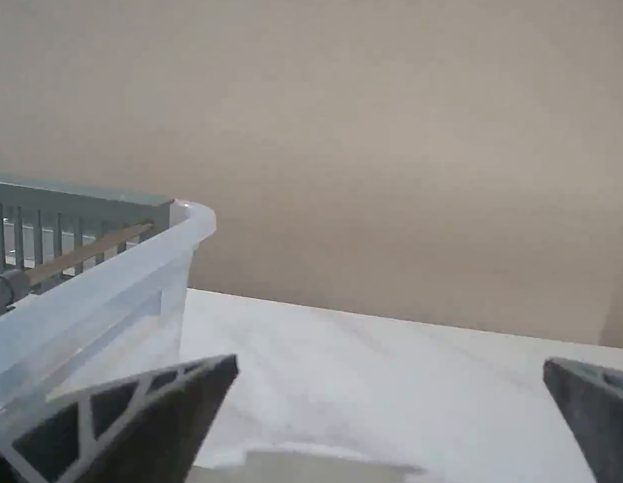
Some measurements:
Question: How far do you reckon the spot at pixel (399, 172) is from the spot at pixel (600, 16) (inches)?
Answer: It's about 20.3 inches.

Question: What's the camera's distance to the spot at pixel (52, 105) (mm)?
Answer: Estimated at 1034 millimetres.

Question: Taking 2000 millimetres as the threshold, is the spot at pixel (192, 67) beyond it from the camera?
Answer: no

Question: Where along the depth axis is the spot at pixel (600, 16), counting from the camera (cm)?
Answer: Roughly 84.5 centimetres.

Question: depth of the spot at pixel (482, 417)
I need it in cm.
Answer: Somewhere near 54.1 centimetres.

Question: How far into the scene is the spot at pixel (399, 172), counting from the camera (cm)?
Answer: Maybe 98.3 centimetres.

